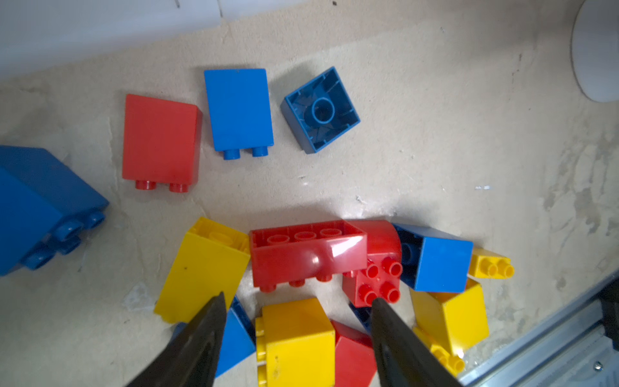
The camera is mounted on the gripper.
If the small blue brick at (437, 254) is tapped gently on its left side as the camera sees it, so it shifts a bit, are the yellow brick at (211, 261) and the small blue brick at (437, 254) further apart or closer together afterwards?
A) closer together
B) further apart
B)
When listing objects in order starting from the image's right edge, does the small blue brick at (437, 254) come before or after the gripper?
A) after
B) before
B)
